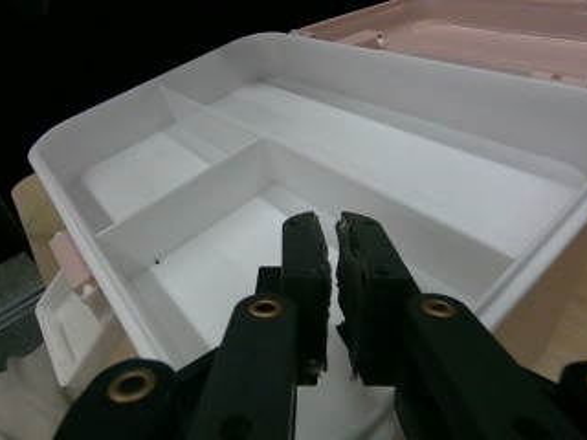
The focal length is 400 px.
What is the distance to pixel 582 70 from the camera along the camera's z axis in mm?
241

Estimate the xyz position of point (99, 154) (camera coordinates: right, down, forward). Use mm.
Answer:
(-117, -39, 240)

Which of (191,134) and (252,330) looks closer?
(252,330)

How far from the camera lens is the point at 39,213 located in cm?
40.4

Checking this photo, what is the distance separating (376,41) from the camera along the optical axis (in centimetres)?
29.5

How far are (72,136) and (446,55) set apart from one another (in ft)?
0.847

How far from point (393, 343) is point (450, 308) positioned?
0.045 feet

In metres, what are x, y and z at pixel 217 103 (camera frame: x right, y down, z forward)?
(-0.049, -0.075, 0.258)

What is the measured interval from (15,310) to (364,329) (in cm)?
145.7

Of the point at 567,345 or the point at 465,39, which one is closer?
the point at 567,345

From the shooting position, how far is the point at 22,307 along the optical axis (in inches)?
47.93

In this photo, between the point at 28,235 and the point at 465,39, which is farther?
the point at 28,235

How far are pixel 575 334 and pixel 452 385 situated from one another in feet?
0.663

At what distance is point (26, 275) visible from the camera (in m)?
1.324

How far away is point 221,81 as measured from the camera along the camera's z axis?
256 millimetres

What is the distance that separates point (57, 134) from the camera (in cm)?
22.2

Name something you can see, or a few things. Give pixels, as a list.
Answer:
- white box [417,90]

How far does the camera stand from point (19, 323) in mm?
1173
